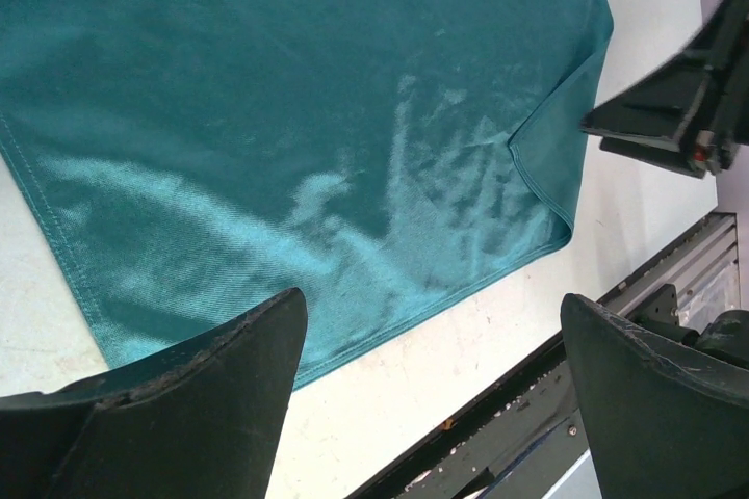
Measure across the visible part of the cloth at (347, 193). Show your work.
Actual size ≈ 40.1 cm
Edges: (23, 193), (577, 193)
Size in pixels = 577 − 23 = 554 px
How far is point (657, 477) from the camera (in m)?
0.09
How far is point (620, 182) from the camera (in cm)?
48.5
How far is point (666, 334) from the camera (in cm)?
47.3
